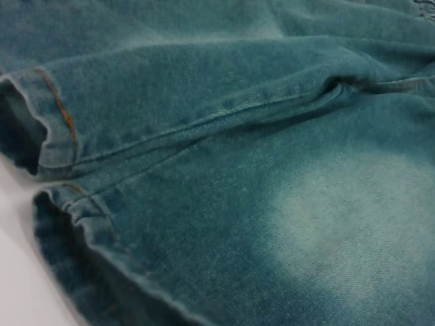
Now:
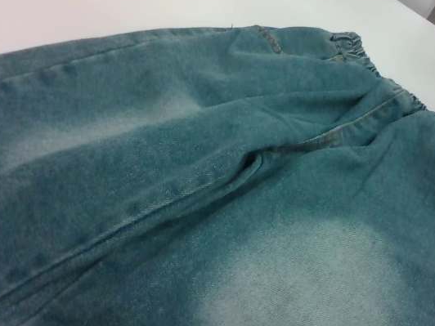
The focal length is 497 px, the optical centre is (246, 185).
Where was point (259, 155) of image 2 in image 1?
[340, 84]
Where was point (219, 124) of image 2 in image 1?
[306, 51]
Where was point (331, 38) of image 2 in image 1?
[415, 0]
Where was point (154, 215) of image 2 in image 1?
[244, 113]
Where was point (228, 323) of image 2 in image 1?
[298, 216]
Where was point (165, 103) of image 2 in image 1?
[255, 30]
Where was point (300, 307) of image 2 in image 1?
[362, 218]
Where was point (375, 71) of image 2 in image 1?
out of view
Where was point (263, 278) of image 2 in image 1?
[332, 188]
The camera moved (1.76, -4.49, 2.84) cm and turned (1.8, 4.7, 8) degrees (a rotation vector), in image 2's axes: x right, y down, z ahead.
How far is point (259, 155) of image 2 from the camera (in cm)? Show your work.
In image 1: (340, 84)
Lens distortion: small
With the camera's turn undone = (340, 84) rotated by (-1.8, -4.7, -8) degrees = (284, 92)
Parallax in y = 92 - 155 = -63 px
Pixels from centre = 92 - 185 = -93 px
Depth = (focal length * move down - pixels from centre * move ahead) / parallax = (497 * (-4.49) - (-93) * 2.84) / (-63) = (-2231.53 - (-264.12)) / (-63) = -1967.41 / (-63) = 31.2 cm
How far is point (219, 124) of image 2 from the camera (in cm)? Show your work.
In image 1: (306, 51)
Lens distortion: small
With the camera's turn undone = (306, 51) rotated by (-1.8, -4.7, -8) degrees = (247, 64)
Parallax in y = 64 - 124 = -60 px
Pixels from centre = 64 - 185 = -121 px
Depth = (focal length * move down - pixels from centre * move ahead) / parallax = (497 * (-4.49) - (-121) * 2.84) / (-60) = (-2231.53 - (-343.64)) / (-60) = -1887.89 / (-60) = 31.5 cm
